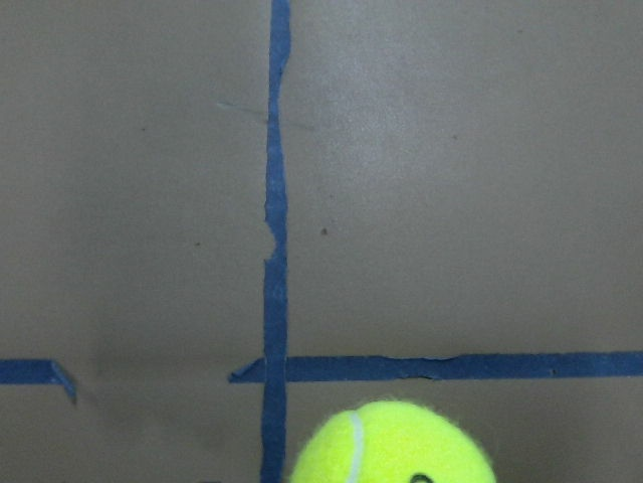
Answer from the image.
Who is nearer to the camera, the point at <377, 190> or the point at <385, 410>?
The point at <385, 410>.

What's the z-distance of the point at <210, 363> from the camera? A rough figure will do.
19 cm.

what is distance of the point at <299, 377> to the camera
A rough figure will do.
19 cm.

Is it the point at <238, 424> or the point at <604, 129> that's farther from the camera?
The point at <604, 129>.

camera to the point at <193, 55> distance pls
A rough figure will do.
22 cm.

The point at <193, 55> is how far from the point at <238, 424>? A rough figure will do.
17 cm.

